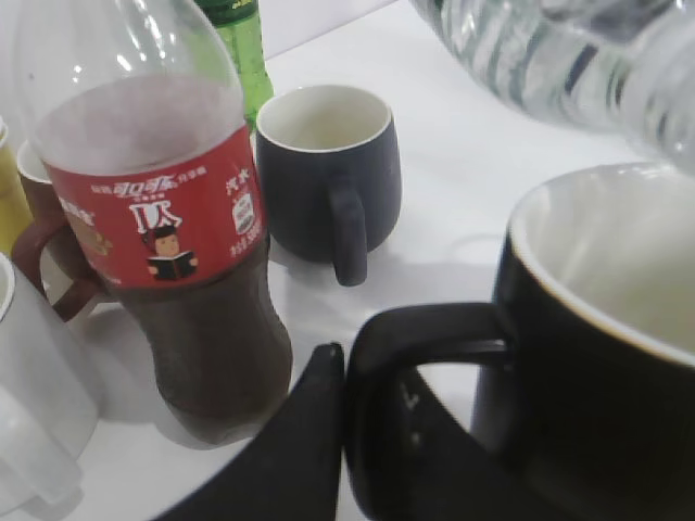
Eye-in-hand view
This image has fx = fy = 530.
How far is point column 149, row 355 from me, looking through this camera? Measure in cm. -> Roughly 28.3 cm.
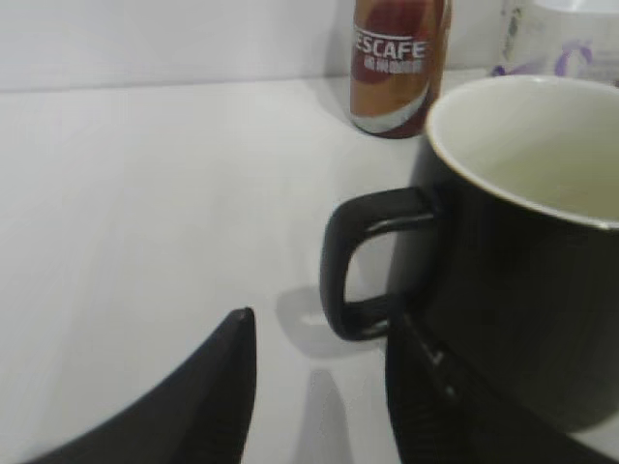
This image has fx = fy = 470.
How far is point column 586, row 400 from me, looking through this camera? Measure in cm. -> Roughly 13.6 cm.
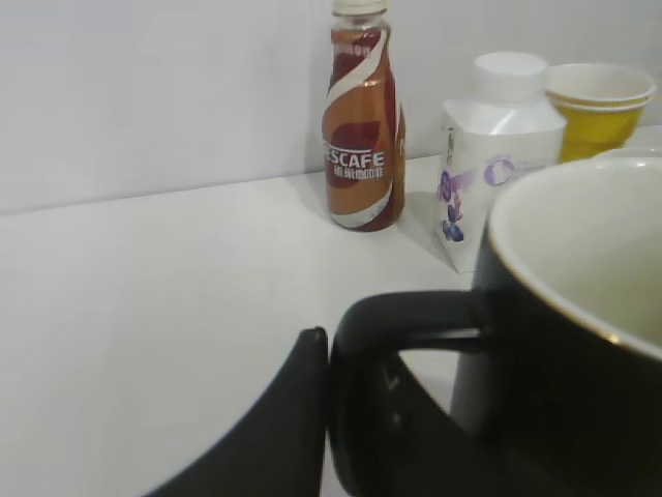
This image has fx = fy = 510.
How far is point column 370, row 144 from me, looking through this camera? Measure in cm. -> Roughly 32.0 cm.
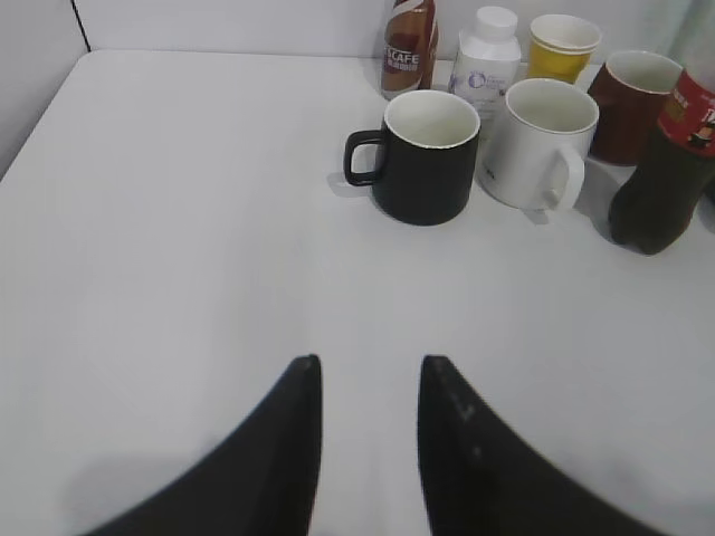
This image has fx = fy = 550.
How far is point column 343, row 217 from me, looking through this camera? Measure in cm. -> Roughly 48.5 cm.
